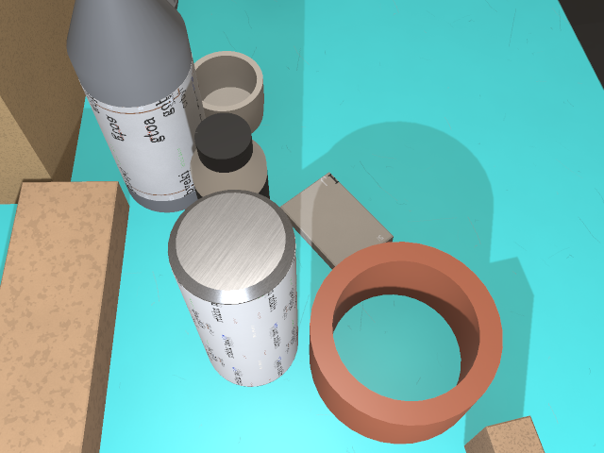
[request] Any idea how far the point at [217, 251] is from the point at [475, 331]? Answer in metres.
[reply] about 0.16 m
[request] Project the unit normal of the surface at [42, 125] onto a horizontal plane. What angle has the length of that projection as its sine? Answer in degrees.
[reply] about 90 degrees
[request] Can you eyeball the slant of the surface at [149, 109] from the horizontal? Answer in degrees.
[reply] about 90 degrees
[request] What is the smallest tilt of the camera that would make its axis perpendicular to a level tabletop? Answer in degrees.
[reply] about 28 degrees
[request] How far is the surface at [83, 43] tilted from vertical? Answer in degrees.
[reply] about 25 degrees
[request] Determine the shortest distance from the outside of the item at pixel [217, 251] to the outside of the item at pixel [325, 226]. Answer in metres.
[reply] about 0.04 m
